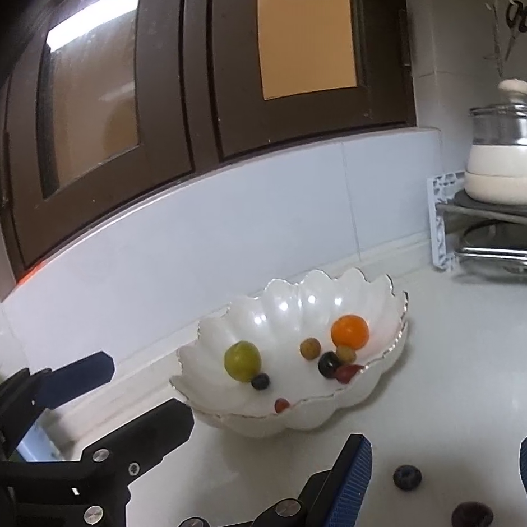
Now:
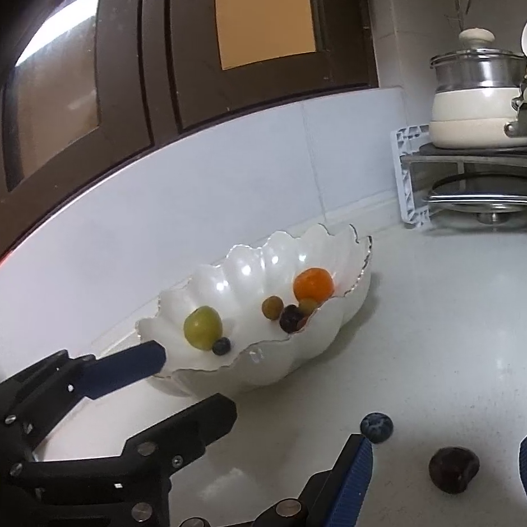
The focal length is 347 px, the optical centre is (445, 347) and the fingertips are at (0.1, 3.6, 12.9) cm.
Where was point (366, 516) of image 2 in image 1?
out of view
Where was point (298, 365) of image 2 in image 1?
[337, 413]
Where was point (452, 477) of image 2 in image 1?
out of view
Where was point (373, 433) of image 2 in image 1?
[403, 484]
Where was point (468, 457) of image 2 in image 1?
[485, 512]
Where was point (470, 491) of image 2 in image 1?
out of view
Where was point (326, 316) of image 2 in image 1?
[367, 375]
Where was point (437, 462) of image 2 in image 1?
[458, 513]
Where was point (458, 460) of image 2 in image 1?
[476, 513]
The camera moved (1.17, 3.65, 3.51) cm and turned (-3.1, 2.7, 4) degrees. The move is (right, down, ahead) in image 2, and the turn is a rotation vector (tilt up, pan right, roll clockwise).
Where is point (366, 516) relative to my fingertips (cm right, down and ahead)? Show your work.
Match in image 1: out of view, so can't triangulate
Depth by eye ≈ 18.4 cm
Right of the camera ≈ -4.7 cm
Down from the camera ≈ 10.0 cm
From the fingertips = (right, down, depth) − fingertips = (-4.7, 10.0, 18.4) − (0.1, 3.6, 12.9) = (-4.8, 6.4, 5.5) cm
Is that point where the fingertips would close? no
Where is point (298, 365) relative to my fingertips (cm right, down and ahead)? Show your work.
Match in image 1: (337, 413)
Lens distortion: small
With the camera's turn undone = (337, 413) rotated by (3.1, -2.7, -4) degrees = (324, 403)
Shift in y = 403 − 365 = 38 px
Pixels from centre = 403 − 347 = 56 px
Depth = (focal length × move down − pixels from centre × move ahead) ÷ shift = (347 × 3.65 − 56 × 3.51) ÷ 38 = (1266.55 − 196.56) ÷ 38 = 1069.99 ÷ 38 = 28.2 cm
Right of the camera ≈ -12.8 cm
Down from the camera ≈ 1.6 cm
From the fingertips = (right, down, depth) − fingertips = (-12.8, 1.6, 28.2) − (0.1, 3.6, 12.9) = (-12.9, -2.0, 15.3) cm
Is that point where the fingertips would close? no
